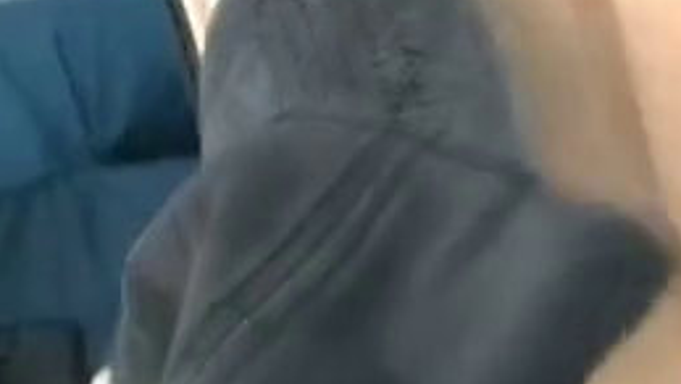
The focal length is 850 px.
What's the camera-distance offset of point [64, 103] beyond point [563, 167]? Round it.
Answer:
20 inches.
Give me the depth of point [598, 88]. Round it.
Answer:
6 inches.
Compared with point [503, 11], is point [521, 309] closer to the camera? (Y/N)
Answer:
Y.
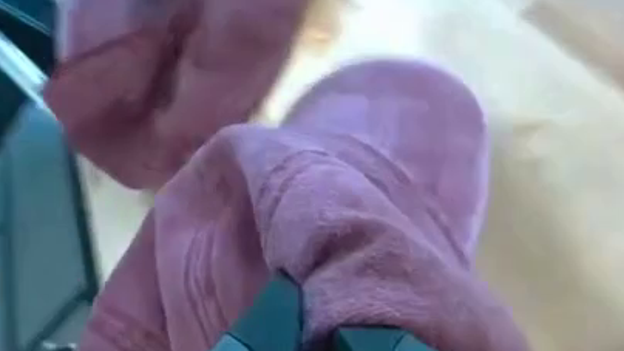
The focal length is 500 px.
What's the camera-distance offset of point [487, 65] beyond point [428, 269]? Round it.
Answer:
6 inches.
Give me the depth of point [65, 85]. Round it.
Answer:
13 inches.
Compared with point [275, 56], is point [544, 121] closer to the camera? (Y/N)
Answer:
Y.
